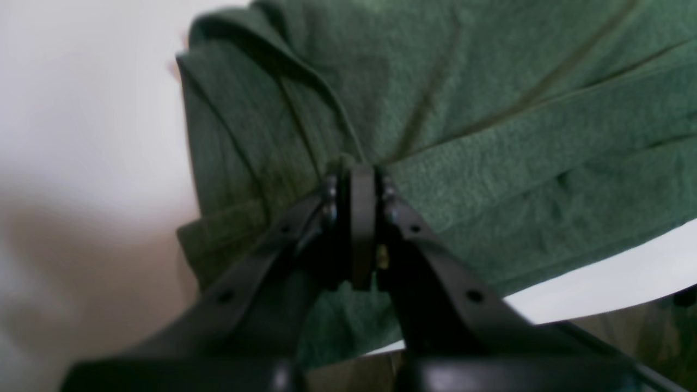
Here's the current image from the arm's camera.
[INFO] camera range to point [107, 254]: 180 mm
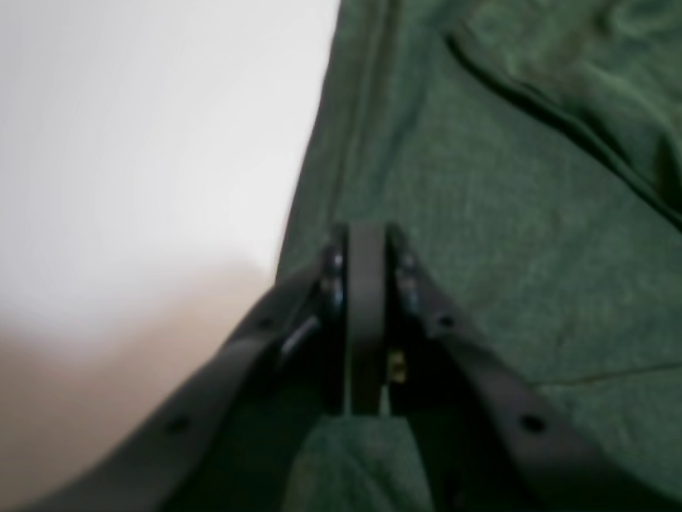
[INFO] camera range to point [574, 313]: 154 mm
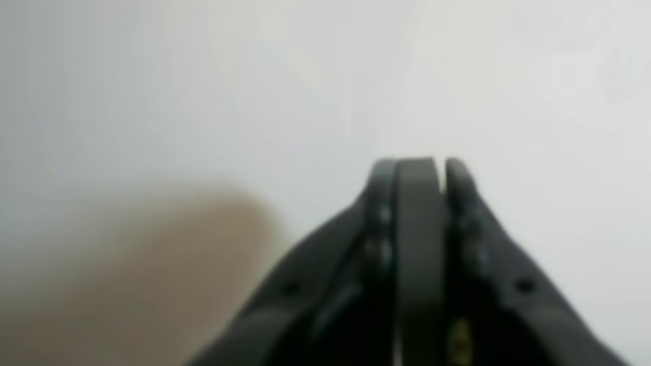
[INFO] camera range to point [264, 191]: 195 mm
